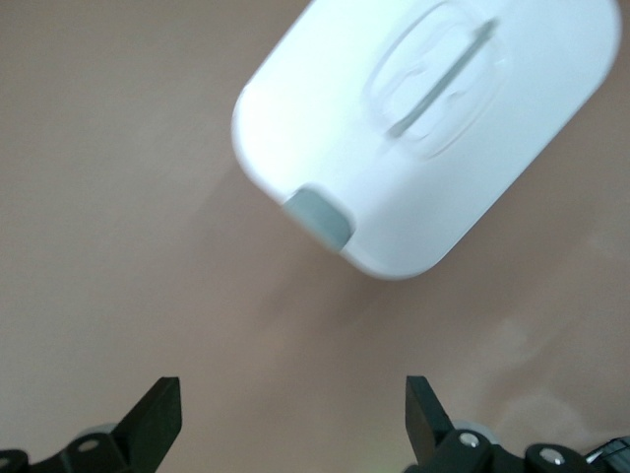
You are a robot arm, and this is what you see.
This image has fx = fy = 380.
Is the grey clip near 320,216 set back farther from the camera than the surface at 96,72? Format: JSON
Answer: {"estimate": false}
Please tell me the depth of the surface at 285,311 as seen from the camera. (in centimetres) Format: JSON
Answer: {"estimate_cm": 51}
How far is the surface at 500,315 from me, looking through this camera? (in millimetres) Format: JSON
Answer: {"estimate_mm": 554}
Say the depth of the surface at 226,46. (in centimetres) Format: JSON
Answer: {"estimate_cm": 43}
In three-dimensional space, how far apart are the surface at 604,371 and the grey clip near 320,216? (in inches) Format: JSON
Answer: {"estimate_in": 23}
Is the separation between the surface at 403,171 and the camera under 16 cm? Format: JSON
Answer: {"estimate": false}
